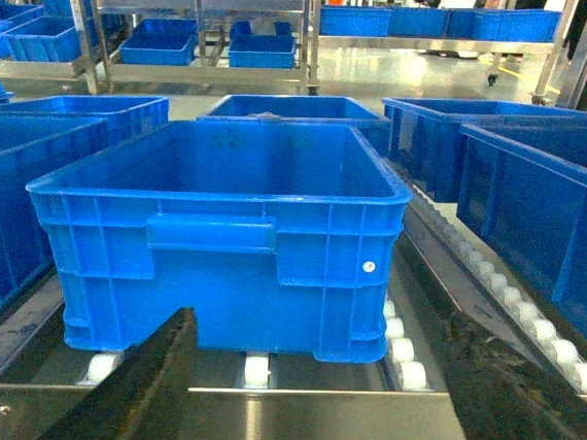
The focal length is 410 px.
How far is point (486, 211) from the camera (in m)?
0.645
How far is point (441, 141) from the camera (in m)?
0.785
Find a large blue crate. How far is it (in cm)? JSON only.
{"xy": [264, 225], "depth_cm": 31.7}
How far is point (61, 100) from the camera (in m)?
1.099
